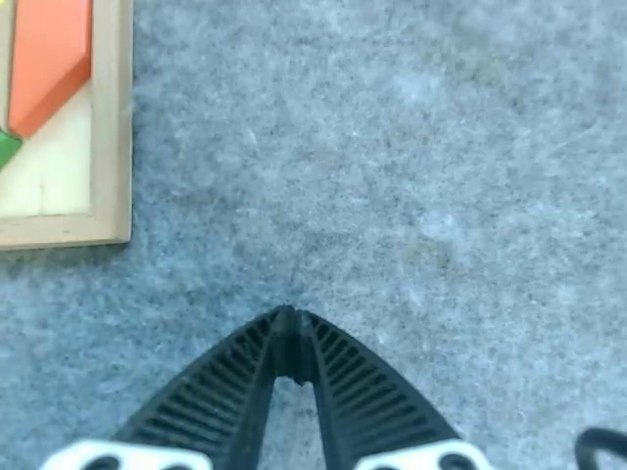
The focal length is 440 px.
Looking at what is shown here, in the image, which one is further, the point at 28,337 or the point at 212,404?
the point at 28,337

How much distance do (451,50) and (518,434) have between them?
4.55 inches

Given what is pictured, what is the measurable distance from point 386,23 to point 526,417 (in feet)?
0.412

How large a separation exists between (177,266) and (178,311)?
0.014 metres

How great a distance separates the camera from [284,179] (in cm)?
13.9

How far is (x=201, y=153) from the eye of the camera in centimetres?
14.3

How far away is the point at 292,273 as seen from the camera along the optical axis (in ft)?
0.444

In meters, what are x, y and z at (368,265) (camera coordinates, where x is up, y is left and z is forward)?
(-0.009, -0.014, 0.133)

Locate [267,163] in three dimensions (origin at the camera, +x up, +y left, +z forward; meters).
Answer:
(0.023, 0.018, 0.140)

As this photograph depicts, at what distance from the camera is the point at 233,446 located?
0.080 meters

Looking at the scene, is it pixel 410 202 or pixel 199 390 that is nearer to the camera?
pixel 199 390

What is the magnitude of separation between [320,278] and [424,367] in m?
0.040

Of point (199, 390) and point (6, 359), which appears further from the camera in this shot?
point (6, 359)

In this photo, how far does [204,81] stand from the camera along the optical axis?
0.146 metres

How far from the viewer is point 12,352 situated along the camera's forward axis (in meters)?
0.141

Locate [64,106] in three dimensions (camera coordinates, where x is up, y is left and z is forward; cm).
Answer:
(4.3, 8.7, 14.8)

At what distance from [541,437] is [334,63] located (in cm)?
12.6

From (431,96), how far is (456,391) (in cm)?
8.9

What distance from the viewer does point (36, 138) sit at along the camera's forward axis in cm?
14.7

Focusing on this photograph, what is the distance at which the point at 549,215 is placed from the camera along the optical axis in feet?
0.428

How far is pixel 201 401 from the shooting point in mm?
89
